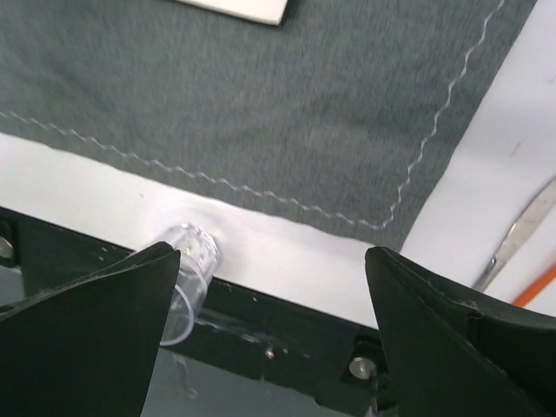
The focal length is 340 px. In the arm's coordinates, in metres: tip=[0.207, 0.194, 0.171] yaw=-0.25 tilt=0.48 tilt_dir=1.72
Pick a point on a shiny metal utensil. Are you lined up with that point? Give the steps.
Shiny metal utensil: pixel (543, 201)
Spot straight below the gripper: (309, 151)
Gap right in the image ≈ 0.189 m
Gap up in the image ≈ -0.028 m
Image right, in the arm's axes = (cos(yaw), sin(yaw)) = (cos(-0.25), sin(-0.25)) = (0.969, -0.247)
Image up, in the arm's axes = (-sin(yaw), cos(yaw)) = (0.247, 0.969)
Move = gap right * image right + gap up * image up = 0.189 * (0.969, -0.247) + (-0.028) * (0.247, 0.969) = (0.176, -0.074) m
Goal = tip + move = (0.207, 0.194) + (0.176, -0.074) = (0.383, 0.120) m
Length of the move = sqrt(0.176^2 + (-0.074)^2) = 0.191 m
Lined up (within 0.02 m)? 0.191 >= 0.02, so no
